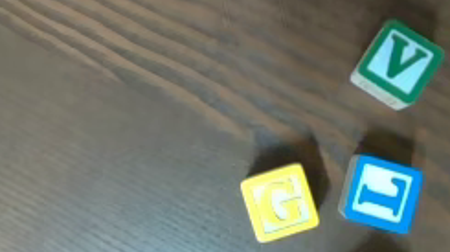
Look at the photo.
### For grasp planning: is the width of the blue block at pixel (381, 190) more than 0.01 metres?
yes

### To reach the yellow block at pixel (276, 190), which way would the blue block at pixel (381, 190) need to slide across the image, right or left?
left

### Fingers open to 0.059 metres. Is the yellow block at pixel (276, 190) narrow enough for them?
yes

